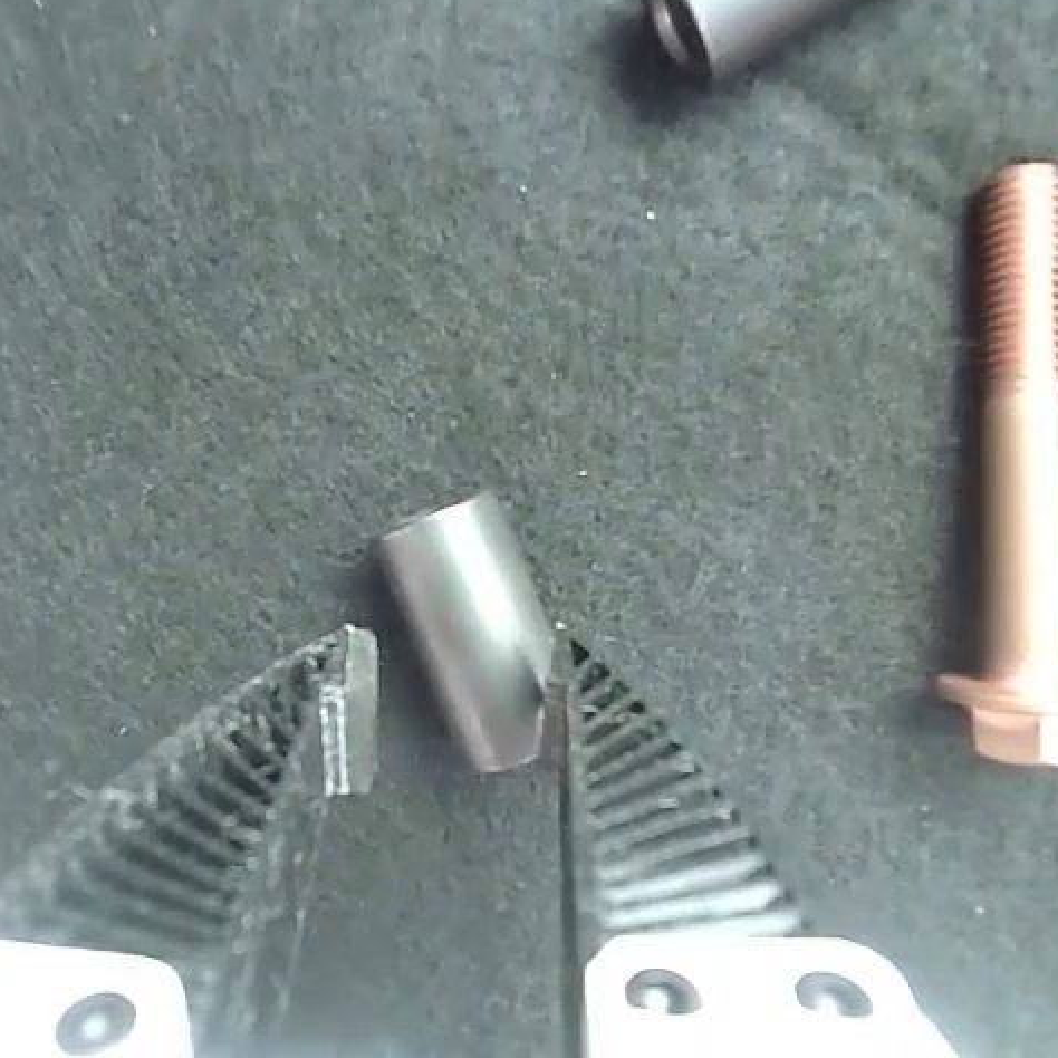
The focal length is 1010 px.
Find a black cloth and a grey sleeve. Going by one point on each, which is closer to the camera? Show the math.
Black cloth: pixel (32, 322), depth ≈ 17.0 cm
Grey sleeve: pixel (465, 630), depth ≈ 14.0 cm
Depths: 14.0 < 17.0
Answer: grey sleeve
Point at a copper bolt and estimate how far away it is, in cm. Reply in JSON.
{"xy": [1027, 456], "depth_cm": 14.7}
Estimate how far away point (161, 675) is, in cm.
16.9
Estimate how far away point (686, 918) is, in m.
0.086
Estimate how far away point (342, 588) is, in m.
0.165
